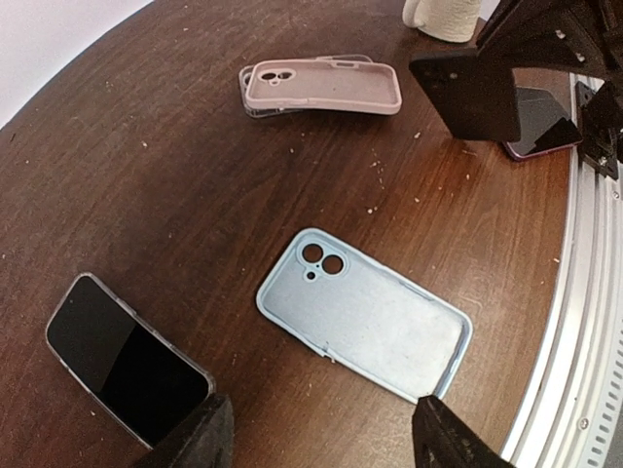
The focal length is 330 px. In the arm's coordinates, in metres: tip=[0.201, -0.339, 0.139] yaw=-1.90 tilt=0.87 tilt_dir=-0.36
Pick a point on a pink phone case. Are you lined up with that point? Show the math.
Pink phone case: at (332, 85)
Where the gripper would land if lowered straight down: (315, 400)
Gap right in the picture ≈ 0.011 m
Gap up in the picture ≈ 0.285 m
Picture right, in the arm's axes = (cos(yaw), sin(yaw)) = (cos(-1.90), sin(-1.90)) = (-0.323, -0.946)
Picture up, in the arm's axes = (-sin(yaw), cos(yaw)) = (0.946, -0.323)
Move = gap right × picture right + gap up × picture up = 0.011 × (-0.323, -0.946) + 0.285 × (0.946, -0.323) = (0.266, -0.102) m
Goal = tip + move = (0.201, -0.339) + (0.266, -0.102) = (0.467, -0.441) m
Length of the move = √(0.266² + (-0.102)²) = 0.285 m
Lined up (within 0.02 m)? 0.285 ≥ 0.02, so no
